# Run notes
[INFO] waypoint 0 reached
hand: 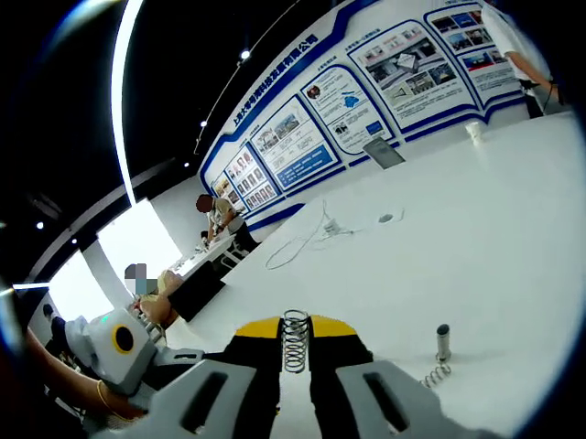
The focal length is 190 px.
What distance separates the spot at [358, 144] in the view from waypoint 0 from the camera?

7 feet

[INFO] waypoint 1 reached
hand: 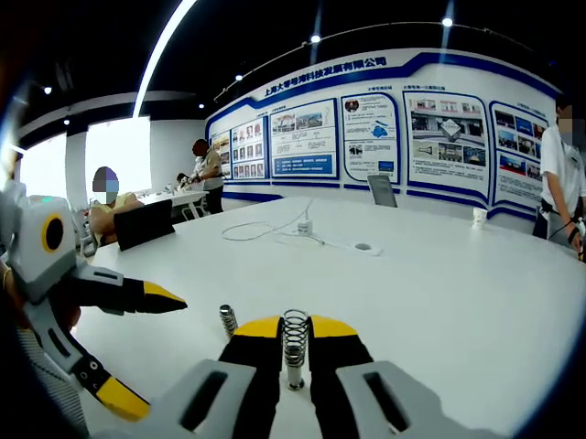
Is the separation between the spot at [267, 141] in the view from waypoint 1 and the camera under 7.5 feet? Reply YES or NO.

NO

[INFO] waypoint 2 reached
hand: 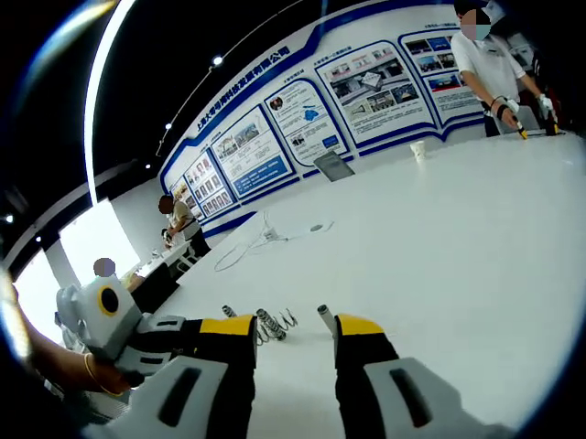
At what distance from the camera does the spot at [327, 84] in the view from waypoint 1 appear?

6 feet

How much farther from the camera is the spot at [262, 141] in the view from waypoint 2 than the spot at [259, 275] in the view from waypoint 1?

7 feet

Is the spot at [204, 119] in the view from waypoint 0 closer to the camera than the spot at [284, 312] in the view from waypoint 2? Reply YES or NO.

NO

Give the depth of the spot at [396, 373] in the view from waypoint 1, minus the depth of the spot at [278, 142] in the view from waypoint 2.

-7 feet

